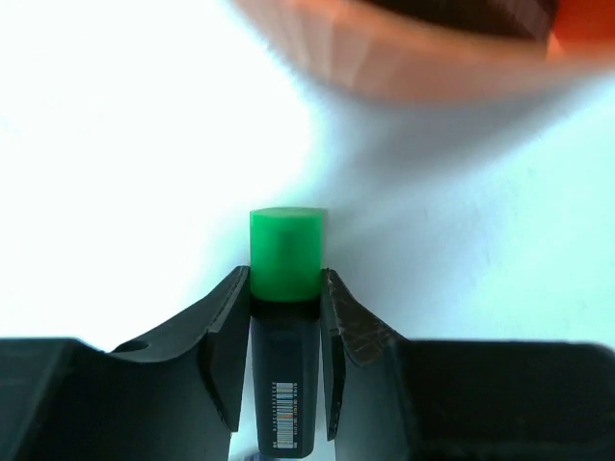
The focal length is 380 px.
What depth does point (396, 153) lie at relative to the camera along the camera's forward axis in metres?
0.15

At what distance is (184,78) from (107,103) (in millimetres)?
33

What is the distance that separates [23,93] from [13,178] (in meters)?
0.04

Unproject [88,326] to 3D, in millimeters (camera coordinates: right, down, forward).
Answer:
(-101, 44, 171)

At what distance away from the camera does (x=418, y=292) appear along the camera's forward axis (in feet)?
0.53

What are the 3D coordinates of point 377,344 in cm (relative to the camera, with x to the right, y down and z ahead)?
(1.4, 2.3, 7.6)

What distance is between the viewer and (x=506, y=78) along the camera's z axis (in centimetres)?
14.0

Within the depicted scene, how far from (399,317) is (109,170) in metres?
0.14

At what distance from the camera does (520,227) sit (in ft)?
0.50

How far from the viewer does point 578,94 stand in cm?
14.0

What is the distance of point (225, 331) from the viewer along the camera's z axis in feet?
0.30

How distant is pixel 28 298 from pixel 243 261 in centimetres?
10.3

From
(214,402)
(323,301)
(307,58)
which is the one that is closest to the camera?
(214,402)

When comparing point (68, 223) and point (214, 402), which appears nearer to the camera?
point (214, 402)

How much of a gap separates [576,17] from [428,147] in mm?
63

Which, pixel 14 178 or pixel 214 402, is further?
pixel 14 178

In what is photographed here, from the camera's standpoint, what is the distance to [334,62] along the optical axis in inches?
5.53

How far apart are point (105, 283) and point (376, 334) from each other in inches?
5.25

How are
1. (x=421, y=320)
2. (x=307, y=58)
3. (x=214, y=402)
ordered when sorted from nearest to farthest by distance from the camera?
(x=214, y=402) < (x=307, y=58) < (x=421, y=320)

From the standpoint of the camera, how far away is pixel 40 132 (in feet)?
0.50

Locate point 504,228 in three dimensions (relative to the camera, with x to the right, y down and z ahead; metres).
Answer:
(0.079, -0.001, 0.153)

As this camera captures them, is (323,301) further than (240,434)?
No

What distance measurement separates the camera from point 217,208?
0.510ft
